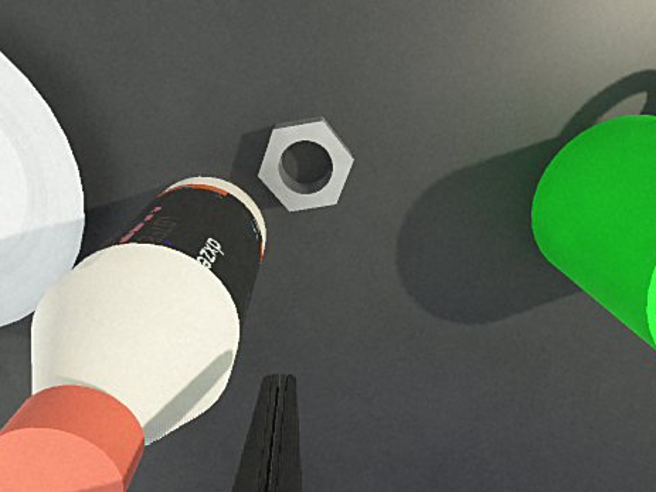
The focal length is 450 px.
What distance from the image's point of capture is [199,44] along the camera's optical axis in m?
0.20

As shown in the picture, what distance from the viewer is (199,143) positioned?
220mm

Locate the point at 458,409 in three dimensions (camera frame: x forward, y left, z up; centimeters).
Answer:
(28.6, -8.2, -10.3)

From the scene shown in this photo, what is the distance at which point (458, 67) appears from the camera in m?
0.21

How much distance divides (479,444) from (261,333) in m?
0.16

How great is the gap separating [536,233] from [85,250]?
0.24 m

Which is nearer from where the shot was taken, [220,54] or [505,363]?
[220,54]

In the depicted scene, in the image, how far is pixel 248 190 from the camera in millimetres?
230

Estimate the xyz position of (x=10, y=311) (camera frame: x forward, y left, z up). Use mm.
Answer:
(231, 163, -33)

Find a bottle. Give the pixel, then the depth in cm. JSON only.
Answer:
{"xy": [131, 345], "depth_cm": 11.5}

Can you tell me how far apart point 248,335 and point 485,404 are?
6.08 inches

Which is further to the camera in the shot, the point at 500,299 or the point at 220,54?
the point at 500,299

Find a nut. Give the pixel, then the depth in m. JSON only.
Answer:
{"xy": [301, 190], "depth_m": 0.216}

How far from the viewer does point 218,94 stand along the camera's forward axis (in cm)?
21.2

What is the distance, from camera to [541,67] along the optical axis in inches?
8.35

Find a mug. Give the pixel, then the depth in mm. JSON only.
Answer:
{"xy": [643, 209], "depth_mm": 163}

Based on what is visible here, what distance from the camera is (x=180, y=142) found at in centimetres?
22.0

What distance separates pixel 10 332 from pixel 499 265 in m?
0.28

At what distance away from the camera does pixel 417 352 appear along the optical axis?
269mm
